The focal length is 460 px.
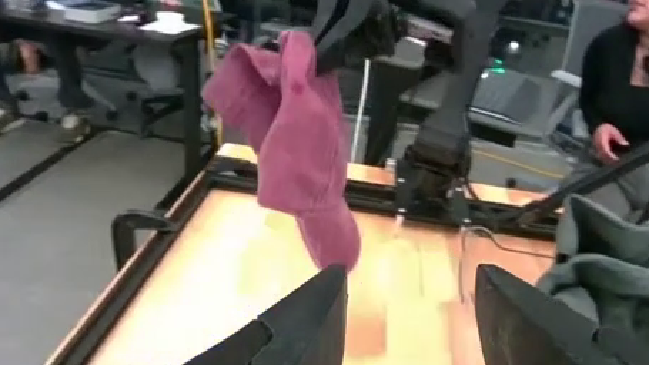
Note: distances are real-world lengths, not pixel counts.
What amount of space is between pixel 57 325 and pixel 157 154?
4.338 ft

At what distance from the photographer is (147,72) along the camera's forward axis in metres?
2.568

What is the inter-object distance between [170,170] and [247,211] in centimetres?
196.8

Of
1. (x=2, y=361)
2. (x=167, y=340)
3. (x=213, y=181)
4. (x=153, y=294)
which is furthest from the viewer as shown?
(x=2, y=361)

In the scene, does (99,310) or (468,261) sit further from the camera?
(468,261)

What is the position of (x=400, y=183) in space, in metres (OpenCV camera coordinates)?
(0.135, 0.002, 0.808)

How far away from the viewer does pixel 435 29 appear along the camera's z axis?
34.4 centimetres

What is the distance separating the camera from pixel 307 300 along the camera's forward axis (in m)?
0.081

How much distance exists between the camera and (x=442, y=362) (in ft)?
1.619

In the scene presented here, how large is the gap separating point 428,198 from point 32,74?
10.546 feet

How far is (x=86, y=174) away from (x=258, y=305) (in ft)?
7.154

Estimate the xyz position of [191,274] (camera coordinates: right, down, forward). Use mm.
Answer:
(-163, 114, 583)

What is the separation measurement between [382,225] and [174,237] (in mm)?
306

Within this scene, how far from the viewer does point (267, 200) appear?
0.334 m

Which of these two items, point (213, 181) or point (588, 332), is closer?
point (588, 332)

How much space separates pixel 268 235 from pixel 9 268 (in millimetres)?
1536

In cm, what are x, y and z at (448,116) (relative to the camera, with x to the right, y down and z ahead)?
(18.6, -9.9, 68.0)

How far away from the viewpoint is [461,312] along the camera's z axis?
22.34 inches

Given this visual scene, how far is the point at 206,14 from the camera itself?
209.4cm

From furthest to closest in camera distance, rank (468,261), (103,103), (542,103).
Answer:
(103,103) → (542,103) → (468,261)

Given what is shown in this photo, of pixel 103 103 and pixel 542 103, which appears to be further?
pixel 103 103

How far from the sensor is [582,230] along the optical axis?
44.3 cm

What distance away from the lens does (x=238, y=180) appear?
776 mm
